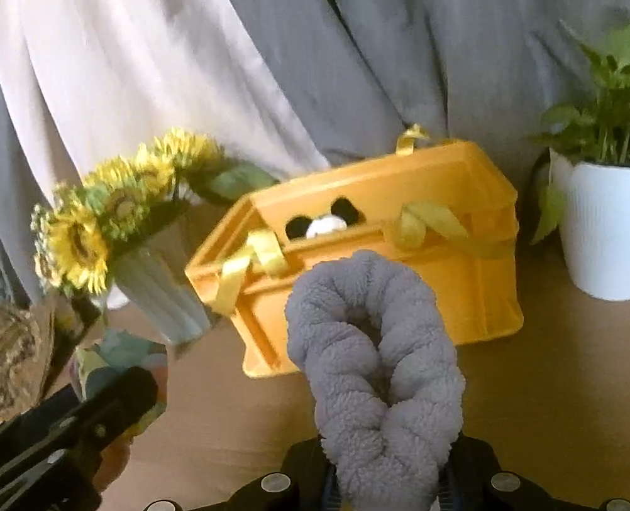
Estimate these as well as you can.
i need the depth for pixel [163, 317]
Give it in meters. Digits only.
0.487

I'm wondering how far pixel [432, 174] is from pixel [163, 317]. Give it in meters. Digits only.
0.383

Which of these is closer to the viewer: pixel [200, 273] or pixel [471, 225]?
pixel [471, 225]

